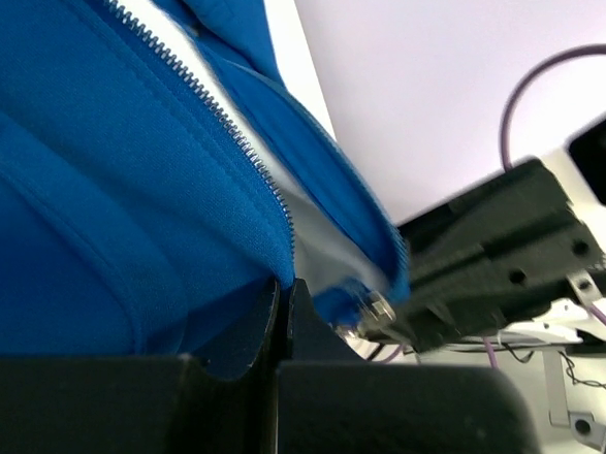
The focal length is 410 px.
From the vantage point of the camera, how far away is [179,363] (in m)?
0.035

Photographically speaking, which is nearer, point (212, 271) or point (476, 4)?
point (212, 271)

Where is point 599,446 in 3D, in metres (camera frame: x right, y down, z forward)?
(0.501, 0.371, 0.665)

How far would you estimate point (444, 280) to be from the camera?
0.168 meters

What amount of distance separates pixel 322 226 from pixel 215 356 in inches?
3.56

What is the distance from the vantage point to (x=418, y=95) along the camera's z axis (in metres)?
0.633

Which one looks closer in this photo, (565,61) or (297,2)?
(565,61)

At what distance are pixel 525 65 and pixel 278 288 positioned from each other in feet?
1.933

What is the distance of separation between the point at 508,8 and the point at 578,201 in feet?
1.514

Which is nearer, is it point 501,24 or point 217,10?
point 217,10

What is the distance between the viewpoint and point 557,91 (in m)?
0.558

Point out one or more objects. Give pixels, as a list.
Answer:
- zipper teeth (232, 132)

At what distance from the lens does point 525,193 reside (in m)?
0.190

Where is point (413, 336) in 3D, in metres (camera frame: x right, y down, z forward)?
(0.058, 0.058, 0.212)

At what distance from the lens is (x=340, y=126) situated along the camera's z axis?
2.309 feet

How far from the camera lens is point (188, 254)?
13.7 centimetres

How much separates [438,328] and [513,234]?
6.1cm

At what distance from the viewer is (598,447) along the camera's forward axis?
26.28 inches
